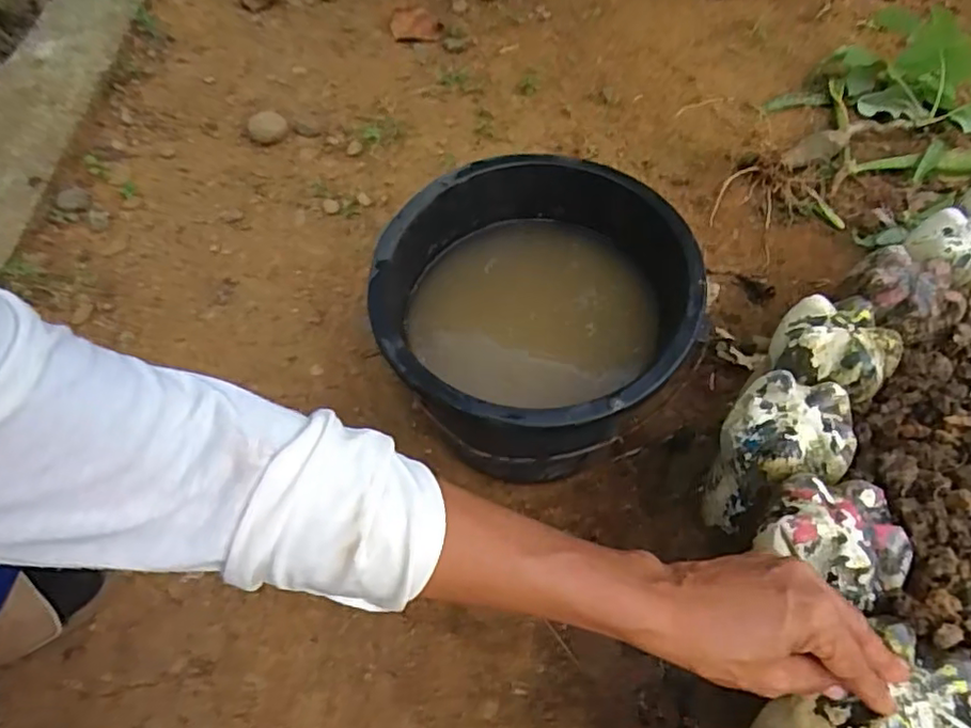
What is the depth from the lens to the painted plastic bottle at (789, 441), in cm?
52.0
